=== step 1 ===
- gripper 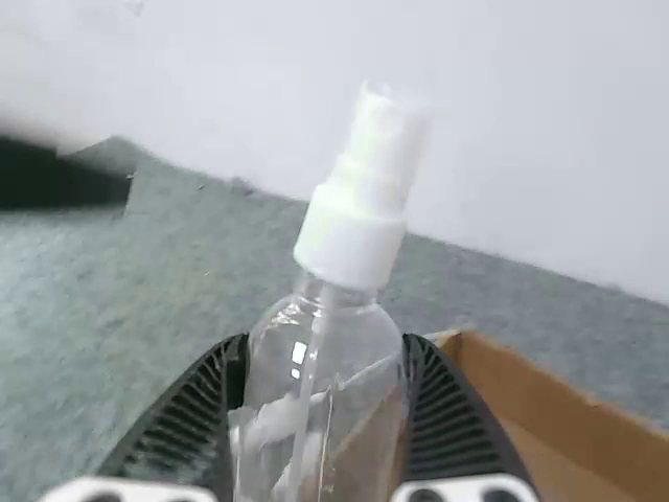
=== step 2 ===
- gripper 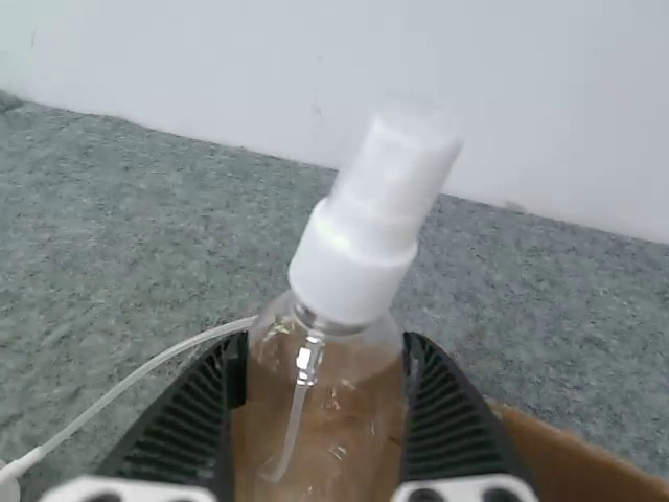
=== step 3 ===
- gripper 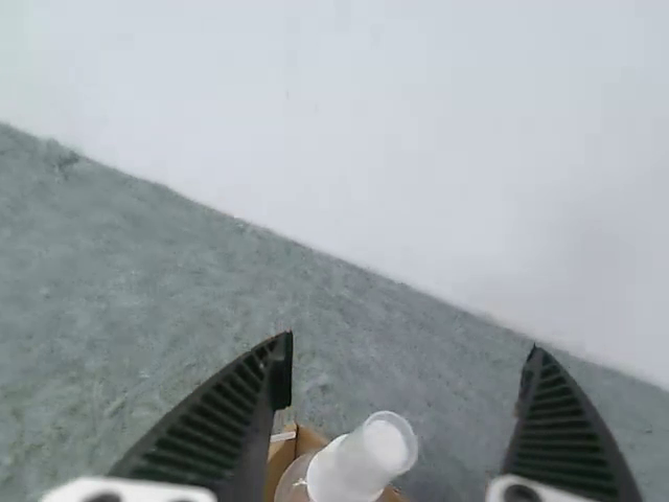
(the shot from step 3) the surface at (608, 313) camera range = 45.1 cm
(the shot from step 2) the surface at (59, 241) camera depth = 28.0 cm
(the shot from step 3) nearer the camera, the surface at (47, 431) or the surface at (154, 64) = the surface at (47, 431)
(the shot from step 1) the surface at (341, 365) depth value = 11.6 cm
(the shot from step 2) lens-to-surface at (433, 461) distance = 8.4 cm
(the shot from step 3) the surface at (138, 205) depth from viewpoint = 49.5 cm
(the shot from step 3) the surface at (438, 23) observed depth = 35.9 cm
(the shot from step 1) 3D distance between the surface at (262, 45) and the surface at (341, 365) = 45.5 cm
